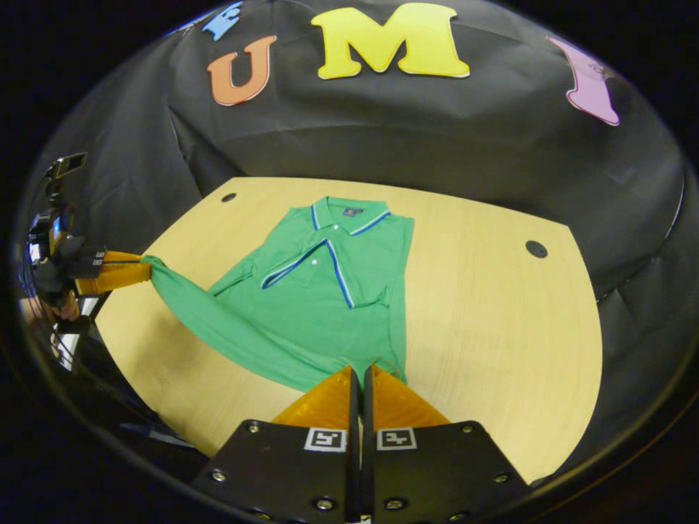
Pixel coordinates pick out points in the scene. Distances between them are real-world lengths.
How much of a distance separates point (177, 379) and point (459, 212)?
67.7 cm

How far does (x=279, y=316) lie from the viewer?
33.5 centimetres

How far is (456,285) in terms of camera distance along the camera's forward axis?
339 millimetres

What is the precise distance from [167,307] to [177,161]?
0.739 m

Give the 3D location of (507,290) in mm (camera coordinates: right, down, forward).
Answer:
(256, 50, 317)

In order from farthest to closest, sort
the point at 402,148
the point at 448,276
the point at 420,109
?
the point at 402,148, the point at 420,109, the point at 448,276

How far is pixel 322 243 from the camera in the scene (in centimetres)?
43.7

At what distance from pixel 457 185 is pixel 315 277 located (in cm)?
42.4

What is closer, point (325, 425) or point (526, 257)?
point (325, 425)

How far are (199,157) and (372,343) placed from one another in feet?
3.335

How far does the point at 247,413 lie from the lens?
0.730 feet

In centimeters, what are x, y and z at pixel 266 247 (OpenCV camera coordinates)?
(-16.5, -3.4, 44.4)

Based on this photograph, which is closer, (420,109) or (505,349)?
(505,349)

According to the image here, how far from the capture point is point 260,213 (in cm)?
56.5

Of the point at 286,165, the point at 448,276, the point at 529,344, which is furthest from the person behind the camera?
the point at 286,165

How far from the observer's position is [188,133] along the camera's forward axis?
64.7 cm

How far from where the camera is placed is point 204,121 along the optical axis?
1.962 feet

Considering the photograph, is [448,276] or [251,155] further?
[251,155]

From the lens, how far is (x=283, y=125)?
1.814ft

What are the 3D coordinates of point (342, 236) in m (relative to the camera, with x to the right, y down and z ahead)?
(-0.014, -0.057, 0.457)

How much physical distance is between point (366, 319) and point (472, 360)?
0.521 feet

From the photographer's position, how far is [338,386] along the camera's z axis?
0.109 meters

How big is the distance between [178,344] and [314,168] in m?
0.618
